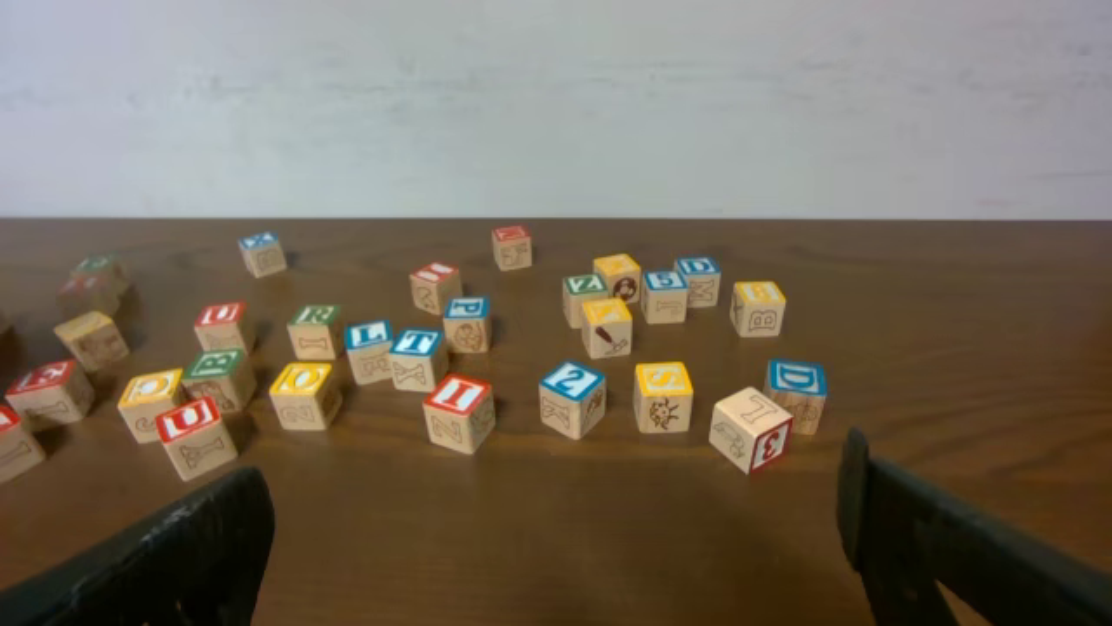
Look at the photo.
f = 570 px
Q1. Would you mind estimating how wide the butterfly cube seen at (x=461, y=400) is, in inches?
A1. 1.8 inches

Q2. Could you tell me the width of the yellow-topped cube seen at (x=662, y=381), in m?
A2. 0.033 meters

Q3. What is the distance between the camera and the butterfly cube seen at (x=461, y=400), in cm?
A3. 32.1 centimeters

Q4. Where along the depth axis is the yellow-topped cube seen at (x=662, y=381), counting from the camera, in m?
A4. 0.328 meters

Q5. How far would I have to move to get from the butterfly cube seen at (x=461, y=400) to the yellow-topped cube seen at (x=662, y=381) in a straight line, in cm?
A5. 11.7 centimeters

